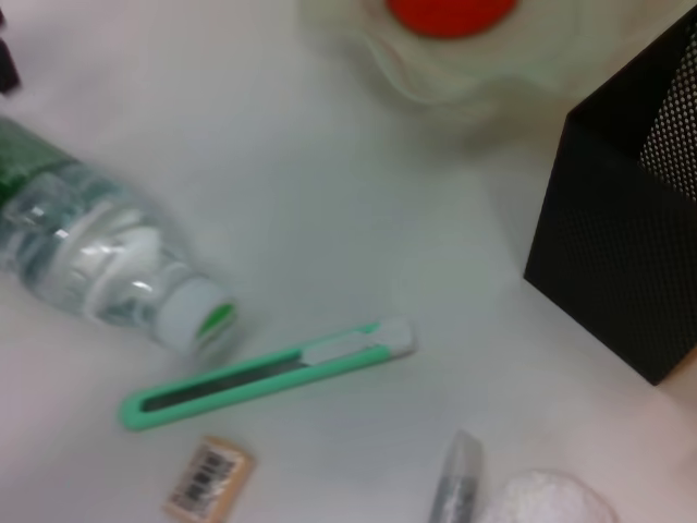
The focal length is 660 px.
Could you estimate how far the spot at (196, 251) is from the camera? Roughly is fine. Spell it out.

three hundred twenty-eight millimetres

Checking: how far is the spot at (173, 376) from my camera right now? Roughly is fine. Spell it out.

two hundred ninety-six millimetres

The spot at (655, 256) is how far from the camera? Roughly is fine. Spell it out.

two hundred fourteen millimetres

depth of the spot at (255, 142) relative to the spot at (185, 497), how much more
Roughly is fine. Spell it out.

ninety-five millimetres

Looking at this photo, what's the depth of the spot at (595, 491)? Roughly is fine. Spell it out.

two hundred fifty-seven millimetres

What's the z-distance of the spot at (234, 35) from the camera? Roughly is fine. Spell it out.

three hundred ninety-nine millimetres

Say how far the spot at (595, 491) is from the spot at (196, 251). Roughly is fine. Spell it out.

two hundred eight millimetres

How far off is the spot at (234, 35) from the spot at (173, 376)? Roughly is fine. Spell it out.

two hundred fourteen millimetres

